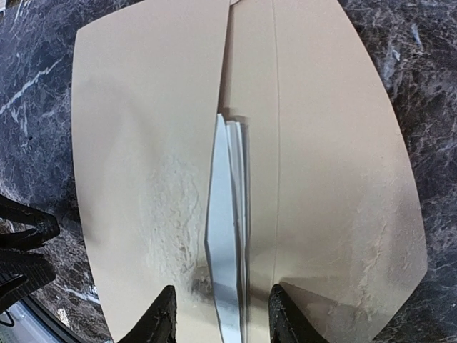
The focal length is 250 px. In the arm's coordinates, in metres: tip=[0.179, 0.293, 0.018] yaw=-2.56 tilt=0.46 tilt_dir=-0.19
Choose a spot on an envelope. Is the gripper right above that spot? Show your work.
Envelope: pixel (161, 64)
Going straight down, the gripper lands at: (228, 287)
Gap right in the image ≈ -0.030 m
Gap up in the image ≈ 0.098 m
Image right, in the arm's axes = (cos(yaw), sin(yaw)) = (cos(-2.56), sin(-2.56)) = (-0.836, -0.549)
Image up, in the arm's axes = (-sin(yaw), cos(yaw)) = (0.549, -0.836)
Move = gap right × image right + gap up × image up = -0.030 × (-0.836, -0.549) + 0.098 × (0.549, -0.836) = (0.079, -0.065) m
Goal = tip + move = (0.179, 0.293) + (0.079, -0.065) = (0.258, 0.228) m
Length of the move = √(0.079² + (-0.065)²) = 0.102 m
Lined up (within 0.02 m)? 0.102 ≥ 0.02, so no
